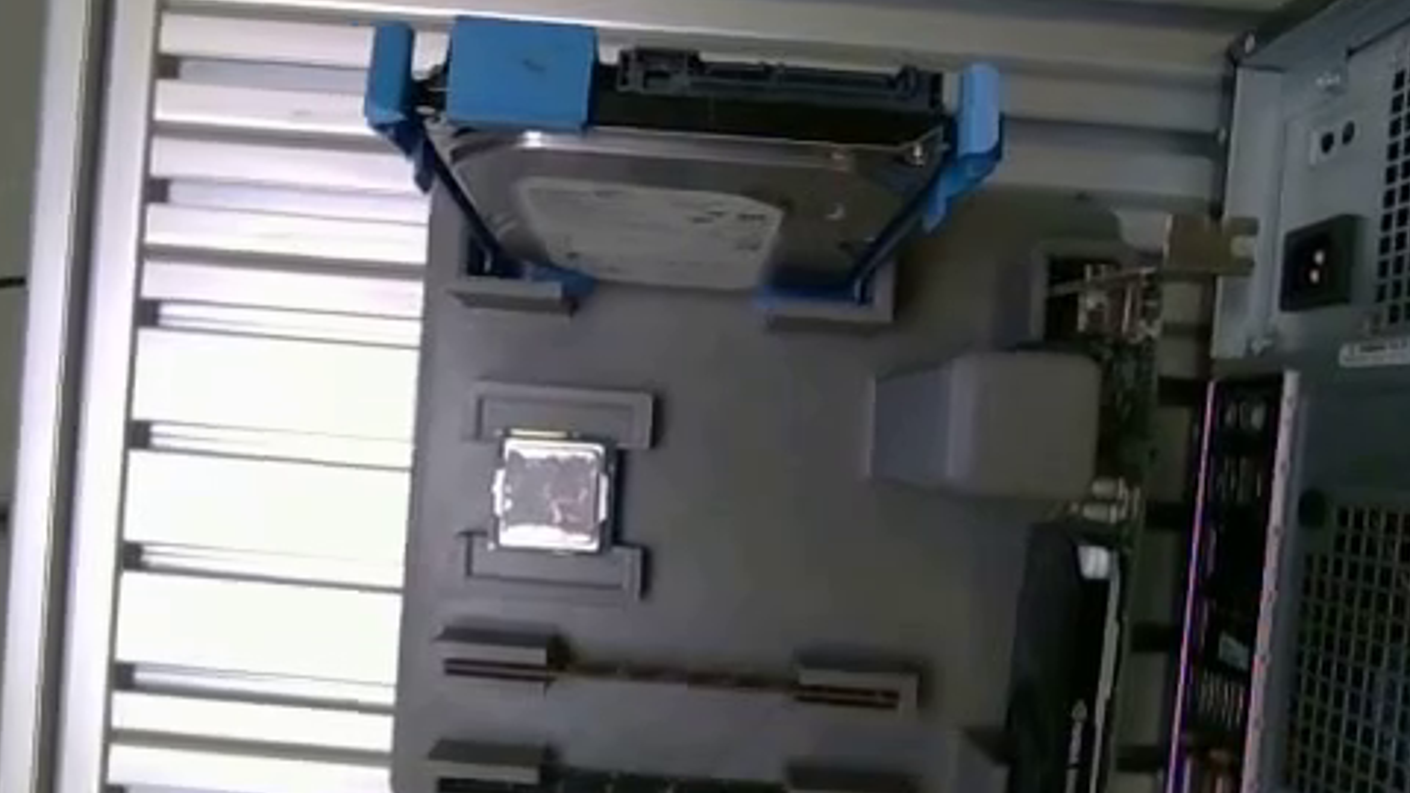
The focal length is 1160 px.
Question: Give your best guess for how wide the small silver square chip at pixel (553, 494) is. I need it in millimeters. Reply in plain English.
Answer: A gripper closing on the small silver square chip at pixel (553, 494) needs an opening of about 35 millimeters.

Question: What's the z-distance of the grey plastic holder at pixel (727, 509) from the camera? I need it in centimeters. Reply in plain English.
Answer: The grey plastic holder at pixel (727, 509) lies at roughly 35.9 centimeters from the camera.

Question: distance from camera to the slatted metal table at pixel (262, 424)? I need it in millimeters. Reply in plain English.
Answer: The estimated depth of the slatted metal table at pixel (262, 424) from the camera is 369 millimeters.

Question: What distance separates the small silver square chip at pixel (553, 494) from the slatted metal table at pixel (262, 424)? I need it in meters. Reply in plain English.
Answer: As the crow flies, the small silver square chip at pixel (553, 494) to the slatted metal table at pixel (262, 424) is 0.099 meters.

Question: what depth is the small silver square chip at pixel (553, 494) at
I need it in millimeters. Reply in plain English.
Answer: Seen from the camera, the small silver square chip at pixel (553, 494) lies at a depth of 349 millimeters.

